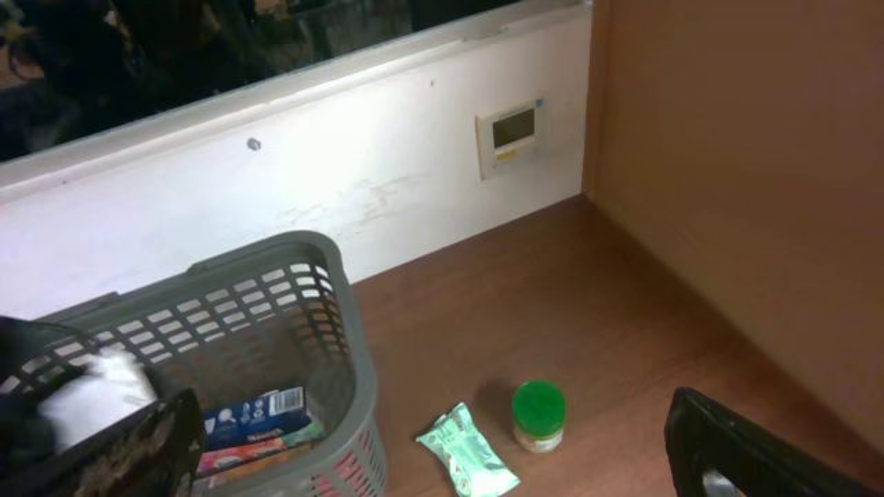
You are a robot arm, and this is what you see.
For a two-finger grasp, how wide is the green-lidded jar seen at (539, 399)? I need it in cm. Roughly 6.1cm.
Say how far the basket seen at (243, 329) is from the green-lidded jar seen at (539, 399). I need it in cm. Around 40.6cm, point to point.
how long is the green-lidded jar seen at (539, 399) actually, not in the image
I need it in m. That's around 0.092m.
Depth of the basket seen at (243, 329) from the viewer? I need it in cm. Maybe 61.5cm.
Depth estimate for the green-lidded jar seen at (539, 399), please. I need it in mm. The depth is 561mm.
